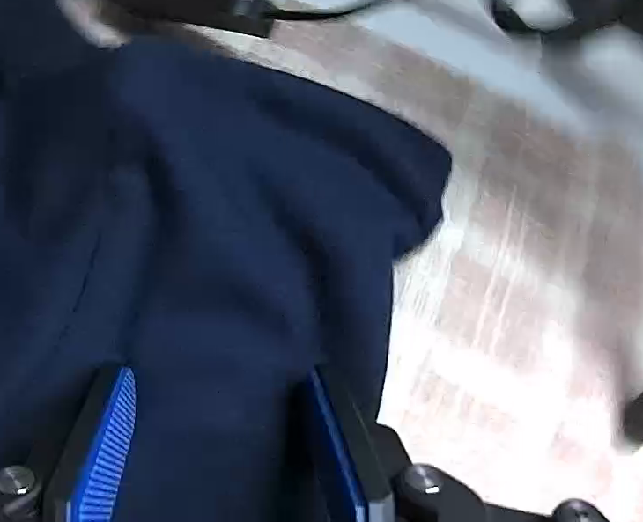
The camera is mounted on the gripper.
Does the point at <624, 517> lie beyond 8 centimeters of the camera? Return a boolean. true
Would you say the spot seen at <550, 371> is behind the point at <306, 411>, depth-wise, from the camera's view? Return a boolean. true
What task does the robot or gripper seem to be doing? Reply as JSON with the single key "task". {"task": "handling a piece of fabric"}
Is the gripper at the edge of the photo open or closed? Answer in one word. Open
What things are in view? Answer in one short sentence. A dark cloth, a gripper with two blue-lined fingers, a pale streaky surface, and some black objects and a cable are in view.
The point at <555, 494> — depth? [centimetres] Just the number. 15.1
